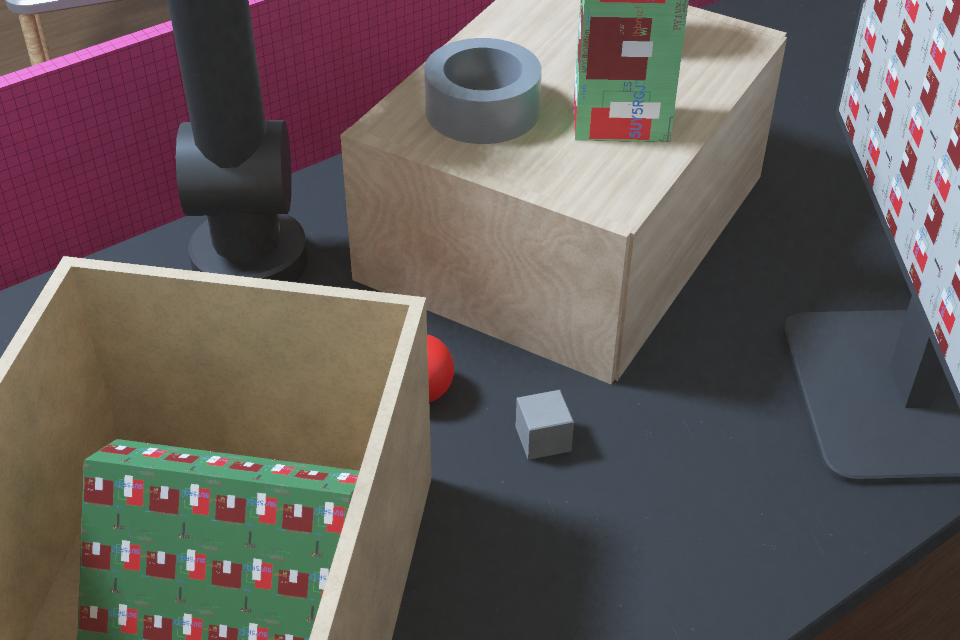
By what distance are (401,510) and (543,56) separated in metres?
0.550

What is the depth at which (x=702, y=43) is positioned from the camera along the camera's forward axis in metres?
1.358

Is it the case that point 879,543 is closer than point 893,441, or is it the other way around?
point 879,543

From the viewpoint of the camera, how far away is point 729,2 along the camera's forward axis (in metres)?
1.789

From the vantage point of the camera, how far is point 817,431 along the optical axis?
1.193m

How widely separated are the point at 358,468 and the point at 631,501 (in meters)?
0.245

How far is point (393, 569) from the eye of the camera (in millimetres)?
1006

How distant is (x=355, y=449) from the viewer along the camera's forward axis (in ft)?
3.724

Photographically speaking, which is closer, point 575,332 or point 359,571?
point 359,571

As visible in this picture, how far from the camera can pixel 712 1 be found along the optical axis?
6.224 ft

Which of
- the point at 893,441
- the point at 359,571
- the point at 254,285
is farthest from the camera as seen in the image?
the point at 893,441

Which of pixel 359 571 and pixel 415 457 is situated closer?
pixel 359 571

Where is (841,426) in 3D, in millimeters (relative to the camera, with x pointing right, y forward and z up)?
(337, 1197, -99)

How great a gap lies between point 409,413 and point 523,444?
8.45 inches

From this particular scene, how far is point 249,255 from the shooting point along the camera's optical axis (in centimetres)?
132.2

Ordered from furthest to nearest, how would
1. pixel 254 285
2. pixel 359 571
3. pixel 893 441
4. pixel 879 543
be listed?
pixel 893 441 → pixel 879 543 → pixel 254 285 → pixel 359 571

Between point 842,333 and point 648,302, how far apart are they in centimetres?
20.5

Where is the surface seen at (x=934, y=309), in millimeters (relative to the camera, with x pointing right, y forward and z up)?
(393, 1111, 9)

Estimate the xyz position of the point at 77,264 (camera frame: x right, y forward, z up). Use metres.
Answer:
(-0.325, 1.038, 0.045)

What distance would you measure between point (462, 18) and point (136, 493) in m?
0.864

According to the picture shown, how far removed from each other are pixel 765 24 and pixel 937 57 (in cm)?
67.8

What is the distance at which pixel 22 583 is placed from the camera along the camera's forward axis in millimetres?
1015

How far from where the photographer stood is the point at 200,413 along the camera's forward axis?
1136mm
